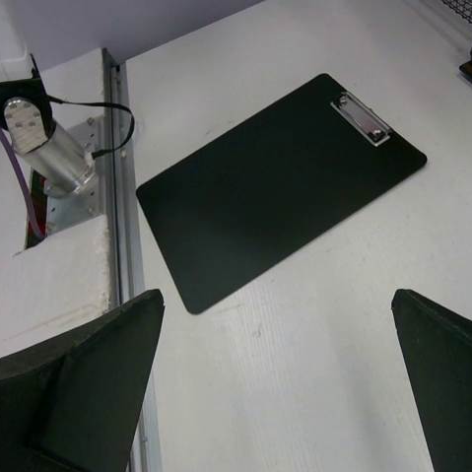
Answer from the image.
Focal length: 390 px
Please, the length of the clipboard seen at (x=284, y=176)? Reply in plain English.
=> That's around 12.0 inches.
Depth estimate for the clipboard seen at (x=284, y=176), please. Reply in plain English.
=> 18.2 inches from the camera.
